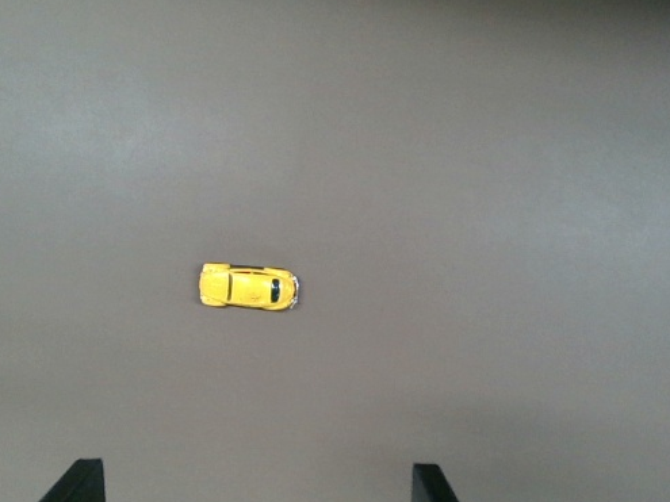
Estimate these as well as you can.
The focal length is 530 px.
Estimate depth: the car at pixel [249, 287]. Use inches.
approx. 22.2in
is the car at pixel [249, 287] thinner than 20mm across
no
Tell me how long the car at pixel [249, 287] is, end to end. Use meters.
approx. 0.109m
